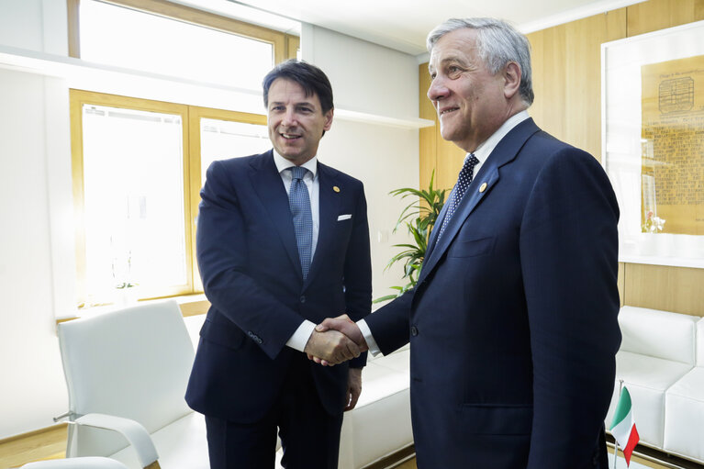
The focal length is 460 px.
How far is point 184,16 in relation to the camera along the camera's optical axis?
3613mm

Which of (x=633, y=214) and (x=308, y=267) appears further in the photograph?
(x=633, y=214)

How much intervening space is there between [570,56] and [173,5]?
3.29 m

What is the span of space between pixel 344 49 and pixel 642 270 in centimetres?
329

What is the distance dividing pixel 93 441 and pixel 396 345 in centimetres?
116

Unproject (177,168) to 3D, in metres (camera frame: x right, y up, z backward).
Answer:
(-1.40, 0.53, -3.69)

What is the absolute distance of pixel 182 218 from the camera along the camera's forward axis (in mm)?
3725

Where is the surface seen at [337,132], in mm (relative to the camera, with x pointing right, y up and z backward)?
(-145, 1006, -4531)

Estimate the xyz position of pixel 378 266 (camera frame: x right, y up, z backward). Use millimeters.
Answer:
(287, -346, -4941)

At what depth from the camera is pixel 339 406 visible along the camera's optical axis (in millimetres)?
1410

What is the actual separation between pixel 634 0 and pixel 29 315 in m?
4.87

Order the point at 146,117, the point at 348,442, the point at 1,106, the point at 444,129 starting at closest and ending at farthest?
1. the point at 444,129
2. the point at 348,442
3. the point at 1,106
4. the point at 146,117

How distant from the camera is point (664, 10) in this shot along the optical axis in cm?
342

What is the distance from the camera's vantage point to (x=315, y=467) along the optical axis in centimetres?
139

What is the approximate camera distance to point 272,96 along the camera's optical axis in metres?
1.47

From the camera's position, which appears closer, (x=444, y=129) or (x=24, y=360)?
(x=444, y=129)

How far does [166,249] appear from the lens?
3664mm

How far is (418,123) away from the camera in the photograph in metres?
4.88

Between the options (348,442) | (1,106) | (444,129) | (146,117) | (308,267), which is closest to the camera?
(444,129)

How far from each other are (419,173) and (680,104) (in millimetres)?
2570

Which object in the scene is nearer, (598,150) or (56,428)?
(56,428)

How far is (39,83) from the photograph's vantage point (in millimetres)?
2941

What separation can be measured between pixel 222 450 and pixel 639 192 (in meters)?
3.58
